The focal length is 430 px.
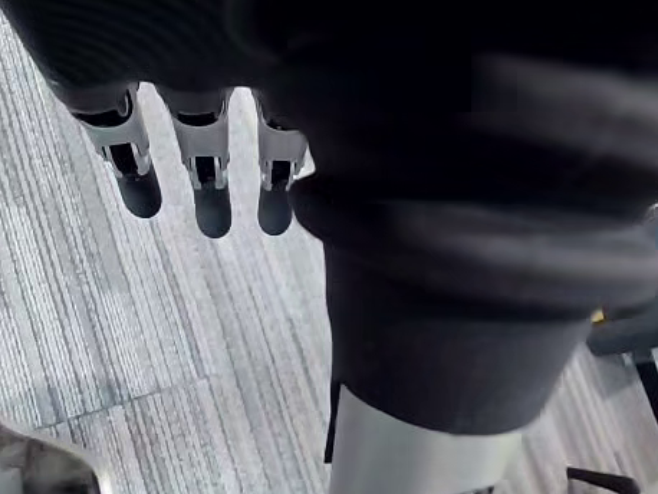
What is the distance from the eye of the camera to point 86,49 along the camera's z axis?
0.08m

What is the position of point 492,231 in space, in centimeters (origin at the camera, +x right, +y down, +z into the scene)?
(2.1, -0.2, 5.9)

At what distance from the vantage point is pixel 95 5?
0.223ft

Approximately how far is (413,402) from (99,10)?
0.08 metres

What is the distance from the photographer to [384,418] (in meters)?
0.07

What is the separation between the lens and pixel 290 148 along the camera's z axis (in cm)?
13.3

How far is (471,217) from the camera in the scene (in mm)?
59

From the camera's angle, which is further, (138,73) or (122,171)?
(122,171)

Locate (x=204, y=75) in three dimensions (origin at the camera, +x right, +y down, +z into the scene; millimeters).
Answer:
(-23, -31, 80)

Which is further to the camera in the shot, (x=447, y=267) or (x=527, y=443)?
(x=527, y=443)

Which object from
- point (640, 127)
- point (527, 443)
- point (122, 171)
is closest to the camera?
point (640, 127)

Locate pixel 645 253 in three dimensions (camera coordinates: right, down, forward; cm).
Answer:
(4.4, 0.1, 6.5)

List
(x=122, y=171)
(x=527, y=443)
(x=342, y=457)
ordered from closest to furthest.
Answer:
(x=342, y=457), (x=122, y=171), (x=527, y=443)

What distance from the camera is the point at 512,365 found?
0.07 m

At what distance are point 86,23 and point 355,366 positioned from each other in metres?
0.07

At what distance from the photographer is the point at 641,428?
96.6cm

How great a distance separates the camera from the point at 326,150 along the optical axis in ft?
0.21

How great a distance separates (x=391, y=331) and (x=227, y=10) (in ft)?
0.17

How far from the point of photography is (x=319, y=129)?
64 mm

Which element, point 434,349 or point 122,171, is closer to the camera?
point 434,349

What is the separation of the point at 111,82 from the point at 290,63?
0.05 meters

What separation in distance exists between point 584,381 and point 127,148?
3.176ft

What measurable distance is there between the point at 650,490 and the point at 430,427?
0.79 m
